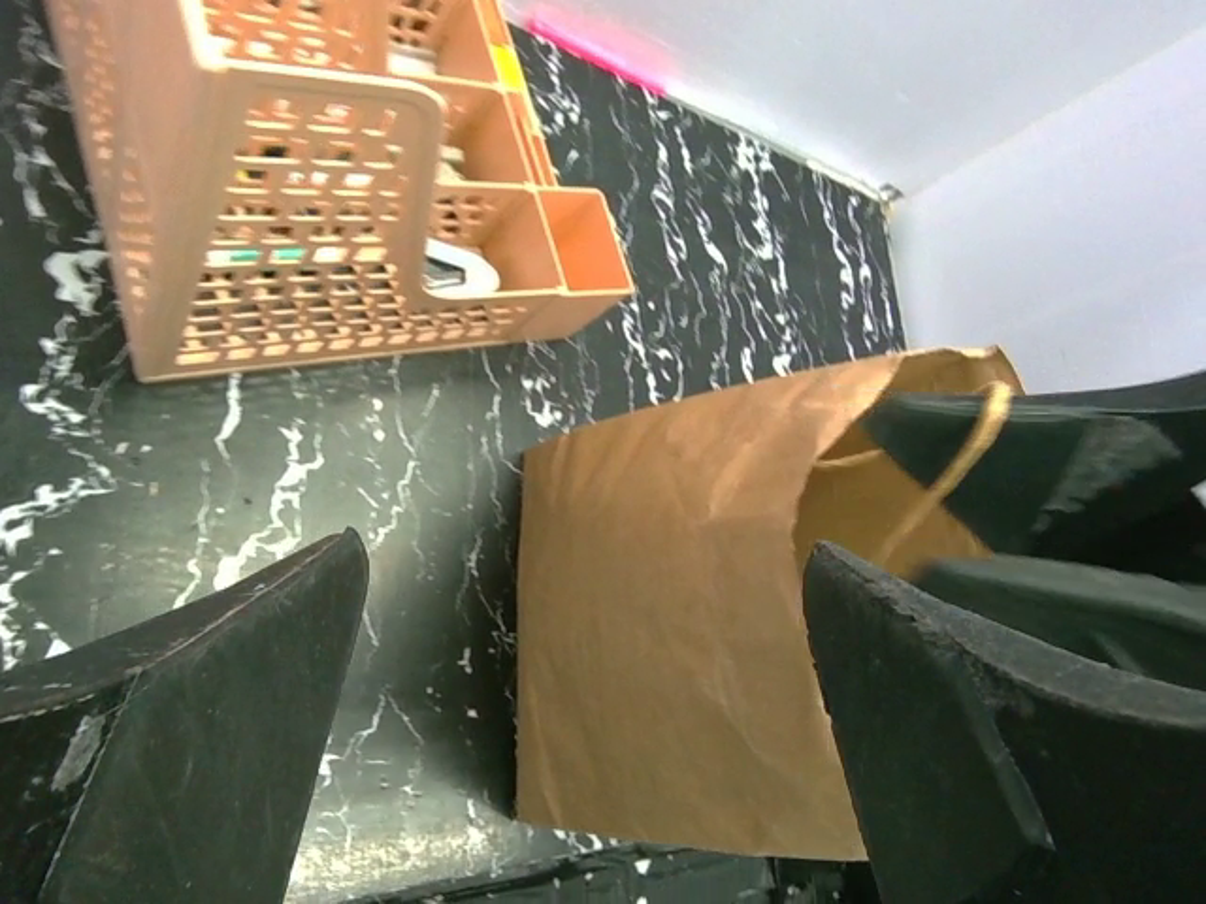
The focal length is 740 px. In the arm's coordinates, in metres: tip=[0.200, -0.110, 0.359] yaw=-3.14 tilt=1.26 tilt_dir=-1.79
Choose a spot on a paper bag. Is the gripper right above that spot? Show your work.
Paper bag: pixel (675, 724)
Going straight down, the gripper lands at: (243, 645)
Gap right in the picture ≈ 0.164 m
Gap up in the picture ≈ -0.038 m
Picture right, in the arm's axes = (cos(yaw), sin(yaw)) = (cos(-3.14), sin(-3.14)) = (-1.000, -0.002)
Picture up, in the arm's axes = (-sin(yaw), cos(yaw)) = (0.002, -1.000)
Move = gap right × picture right + gap up × picture up = 0.164 × (-1.000, -0.002) + (-0.038) × (0.002, -1.000) = (-0.164, 0.038) m
Goal = tip + move = (0.200, -0.110) + (-0.164, 0.038) = (0.036, -0.072) m
Length of the move = √((-0.164)² + 0.038²) = 0.168 m
Lined up (within 0.02 m)? 0.168 ≥ 0.02, so no
